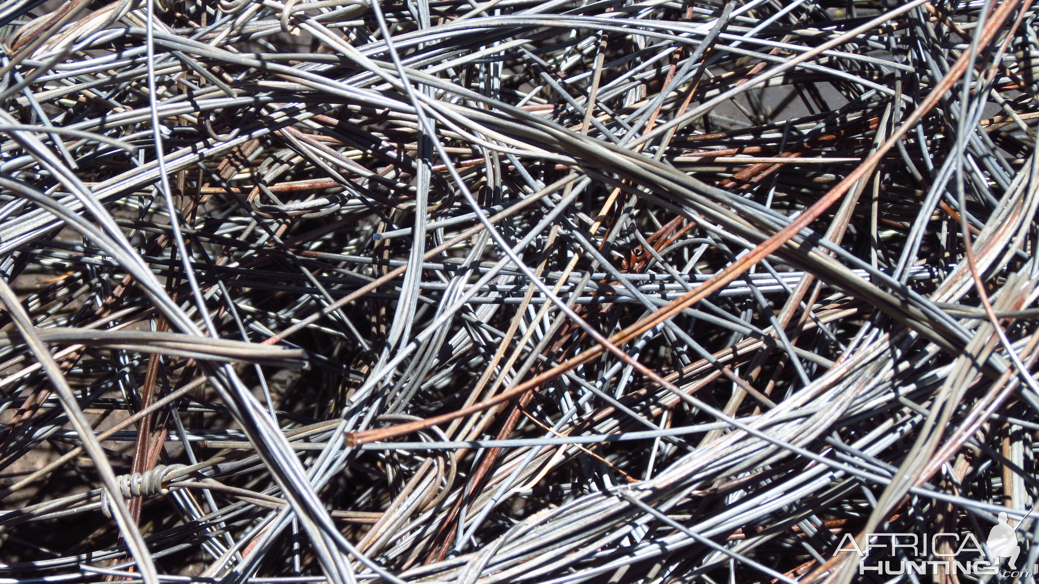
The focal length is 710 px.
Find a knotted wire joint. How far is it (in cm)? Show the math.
Location: (140, 484)
Edges: (101, 503), (184, 466)
Size in the image = √((184 − 101)² + (503 − 466)²) = 91 px
Actual size ≈ 4.3 cm
Depth = focal length × actual size / size in the image = 710 × 4.3 / 91 = 33.5 cm
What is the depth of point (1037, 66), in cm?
39.1
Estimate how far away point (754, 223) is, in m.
0.306
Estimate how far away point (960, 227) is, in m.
0.404
